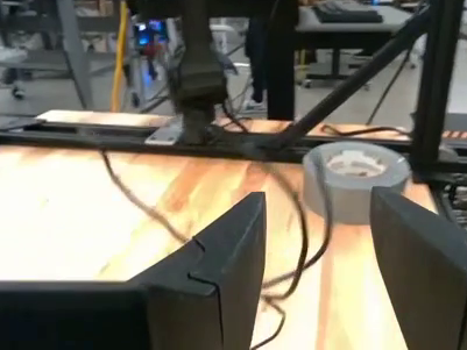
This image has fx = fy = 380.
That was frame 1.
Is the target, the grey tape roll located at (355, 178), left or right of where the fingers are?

Right

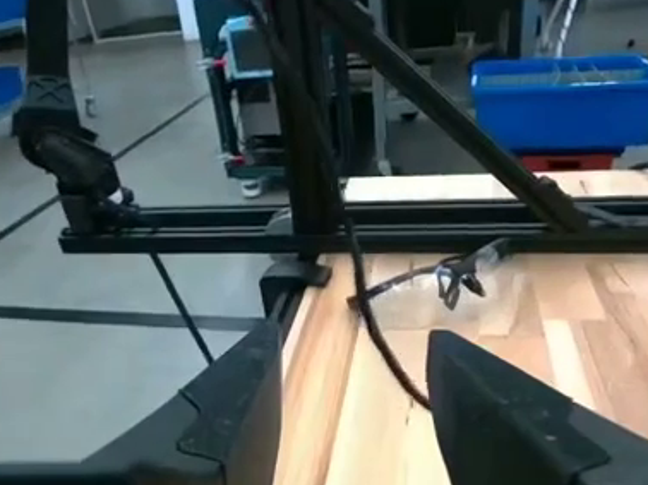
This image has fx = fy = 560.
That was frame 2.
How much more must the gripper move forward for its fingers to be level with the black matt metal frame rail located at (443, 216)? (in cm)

41.4 cm

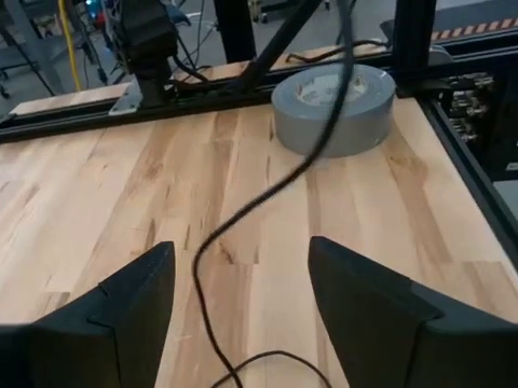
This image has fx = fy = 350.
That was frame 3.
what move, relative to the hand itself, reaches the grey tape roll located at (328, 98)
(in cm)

12.2 cm right; 2.5 cm up; 31.6 cm forward

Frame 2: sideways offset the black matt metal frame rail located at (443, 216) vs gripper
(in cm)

12.0 cm right

